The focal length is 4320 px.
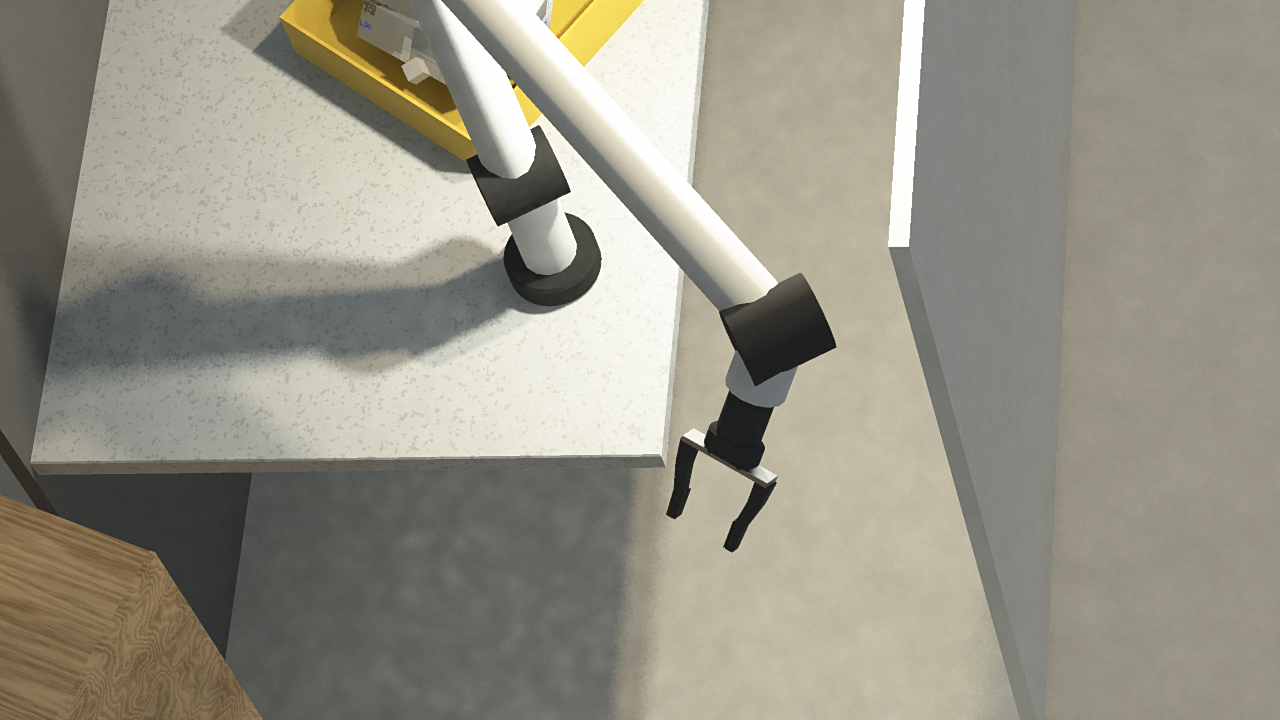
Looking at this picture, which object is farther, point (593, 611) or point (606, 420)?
point (593, 611)

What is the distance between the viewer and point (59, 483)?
16.038ft

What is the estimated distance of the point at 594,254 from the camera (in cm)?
474.9

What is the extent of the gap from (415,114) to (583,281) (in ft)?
0.976

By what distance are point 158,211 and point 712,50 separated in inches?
43.66

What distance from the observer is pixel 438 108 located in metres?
4.918

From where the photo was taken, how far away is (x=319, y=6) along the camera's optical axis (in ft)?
16.335

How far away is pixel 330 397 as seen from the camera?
4.763 meters

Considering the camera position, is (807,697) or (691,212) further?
(807,697)

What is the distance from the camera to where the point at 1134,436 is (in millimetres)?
5392

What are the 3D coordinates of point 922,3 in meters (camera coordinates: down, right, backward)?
(-0.357, 0.283, -4.322)

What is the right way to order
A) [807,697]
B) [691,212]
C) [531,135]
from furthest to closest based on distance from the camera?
[807,697] → [531,135] → [691,212]

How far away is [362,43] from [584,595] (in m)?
0.837

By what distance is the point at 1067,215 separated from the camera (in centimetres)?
556.5

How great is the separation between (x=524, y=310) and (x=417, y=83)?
1.013ft

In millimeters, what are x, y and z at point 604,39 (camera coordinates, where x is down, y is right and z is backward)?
(-365, -40, -4915)

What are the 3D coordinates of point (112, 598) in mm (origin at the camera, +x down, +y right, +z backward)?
(218, -482, -3946)

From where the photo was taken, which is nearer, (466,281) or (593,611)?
(466,281)

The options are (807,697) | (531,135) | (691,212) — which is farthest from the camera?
(807,697)

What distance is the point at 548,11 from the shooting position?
483.7 cm

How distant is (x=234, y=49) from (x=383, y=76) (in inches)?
7.51

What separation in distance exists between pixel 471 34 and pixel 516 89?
0.530 meters

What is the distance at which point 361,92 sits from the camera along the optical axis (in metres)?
4.944
